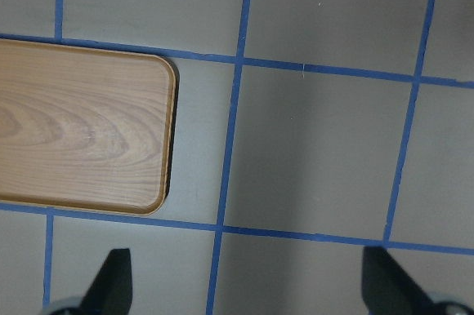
Query: By how much should the gripper move forward to bring its tips level with the tray at (60, 125) (centimeters)? Number only.
Result: 36.1
Query: What's the planar correction from the current tool axis to the tray at (60, 125) (centimeters)? Number only. Use signs: + is left and down.
Result: [22.3, -1.3]
